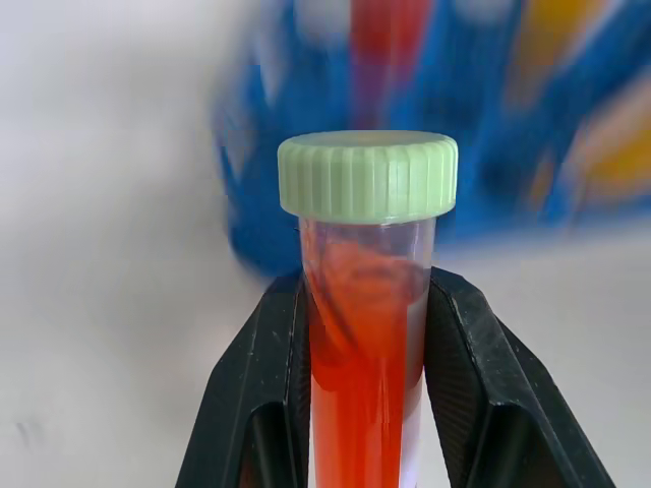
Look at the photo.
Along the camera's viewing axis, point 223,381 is 6.1 centimeters out.
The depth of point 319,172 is 6.9 centimeters.
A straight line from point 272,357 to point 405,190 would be 3.5 centimeters long.
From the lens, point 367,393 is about 8.1 centimeters away.
